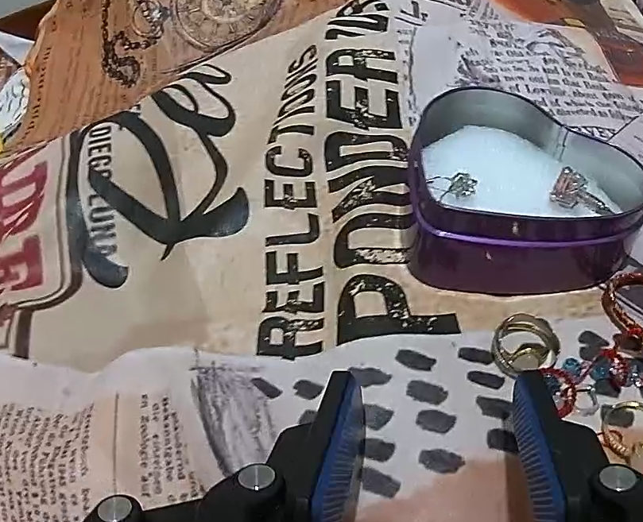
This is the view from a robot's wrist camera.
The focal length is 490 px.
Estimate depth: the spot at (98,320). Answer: ~18.5 cm.
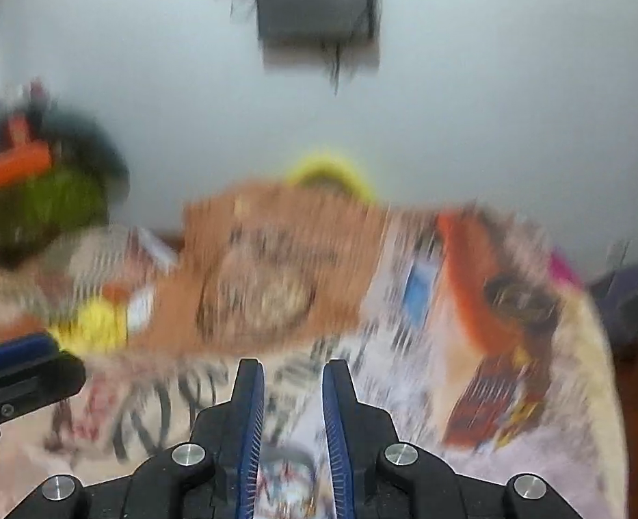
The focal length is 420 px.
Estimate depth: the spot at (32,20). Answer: ~143.4 cm.
